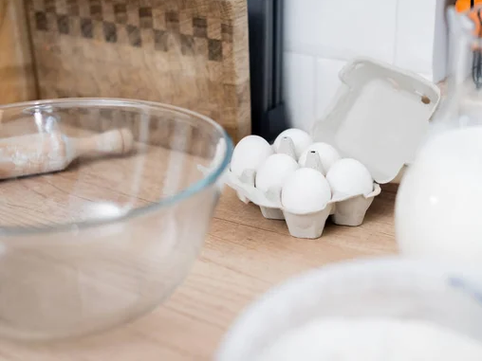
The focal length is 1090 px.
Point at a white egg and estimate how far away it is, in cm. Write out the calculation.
Location: (305, 191)
Endpoints: (281, 197), (329, 186)
Apparent size = sqrt((329 - 281)^2 + (197 - 186)^2) = 49 px
Actual size ≈ 5.1 cm
Depth = focal length * actual size / apparent size = 1090 * 5.1 / 49 = 113.4 cm
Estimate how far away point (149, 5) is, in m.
1.357
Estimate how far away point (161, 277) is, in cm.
97.7
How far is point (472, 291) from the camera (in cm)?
87.5
